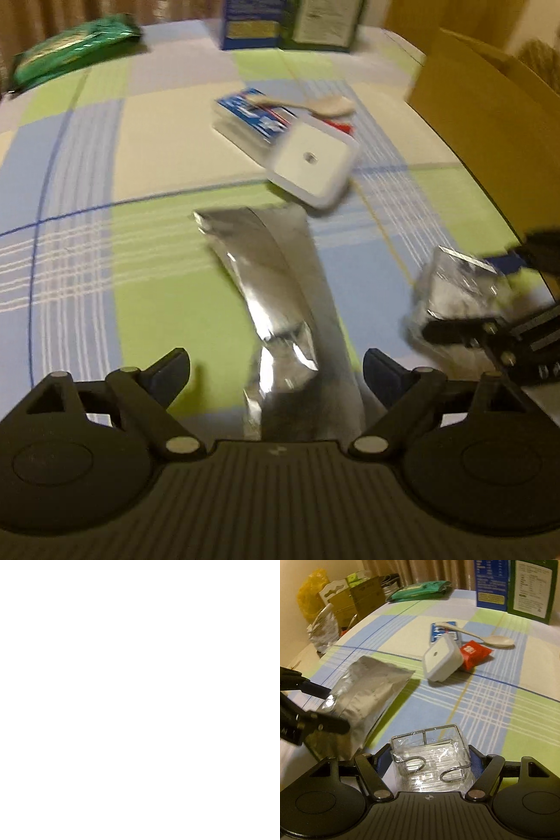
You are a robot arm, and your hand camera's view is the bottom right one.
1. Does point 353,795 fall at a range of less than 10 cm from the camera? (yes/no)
yes
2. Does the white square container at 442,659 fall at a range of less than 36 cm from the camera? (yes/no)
yes
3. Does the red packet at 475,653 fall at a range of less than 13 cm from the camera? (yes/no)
no
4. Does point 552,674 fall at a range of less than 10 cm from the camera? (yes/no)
no
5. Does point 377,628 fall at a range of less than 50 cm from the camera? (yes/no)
yes
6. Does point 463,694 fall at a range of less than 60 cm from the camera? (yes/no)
yes
